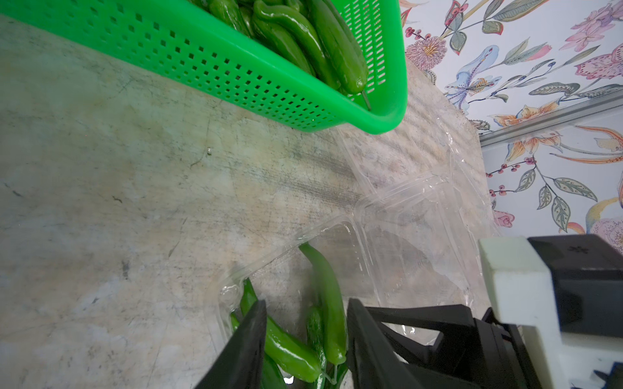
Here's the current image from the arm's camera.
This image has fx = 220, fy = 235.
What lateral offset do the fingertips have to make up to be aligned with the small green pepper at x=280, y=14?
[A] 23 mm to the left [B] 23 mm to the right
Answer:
A
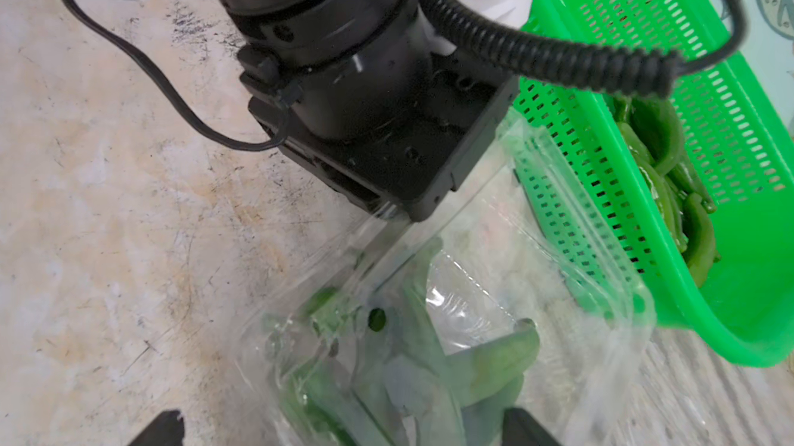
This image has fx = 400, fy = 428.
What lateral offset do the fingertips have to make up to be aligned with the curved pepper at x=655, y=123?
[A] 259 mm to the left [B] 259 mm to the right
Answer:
B
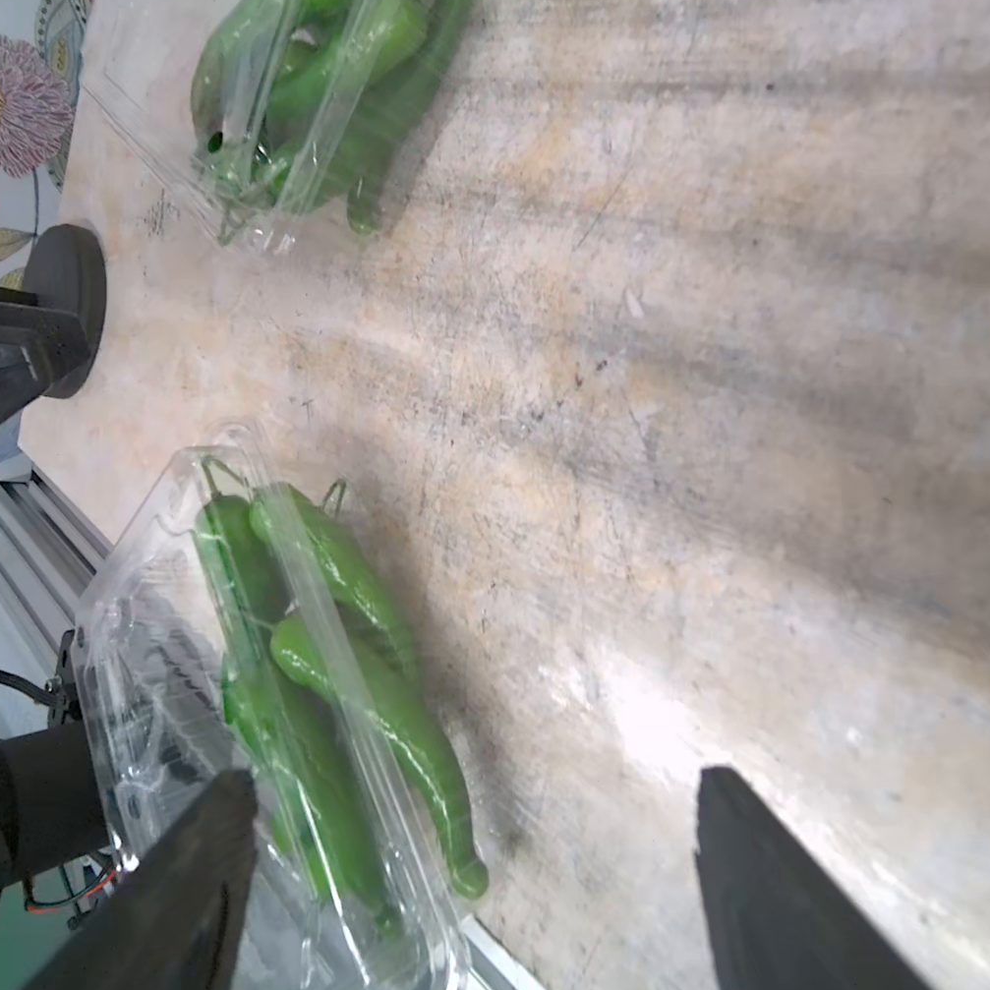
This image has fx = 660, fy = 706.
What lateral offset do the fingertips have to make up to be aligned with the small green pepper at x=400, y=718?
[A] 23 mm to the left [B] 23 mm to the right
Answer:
A
